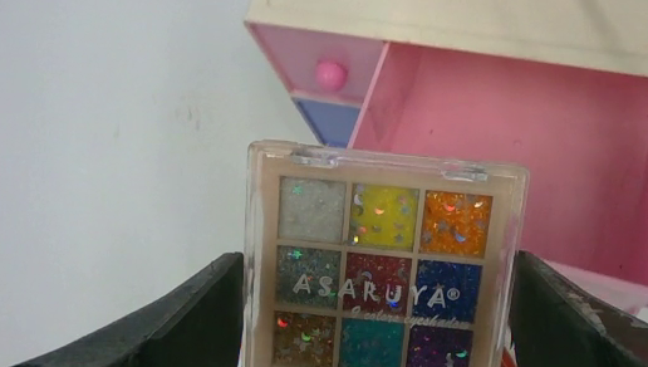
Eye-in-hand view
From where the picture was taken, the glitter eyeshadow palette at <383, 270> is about 13.6 centimetres away.
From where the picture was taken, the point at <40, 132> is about 60.7 centimetres away.
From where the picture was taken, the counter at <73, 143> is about 59.2 centimetres away.
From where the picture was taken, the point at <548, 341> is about 10.6 centimetres away.
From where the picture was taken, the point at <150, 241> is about 53.1 centimetres away.
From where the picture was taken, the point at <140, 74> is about 60.3 centimetres away.
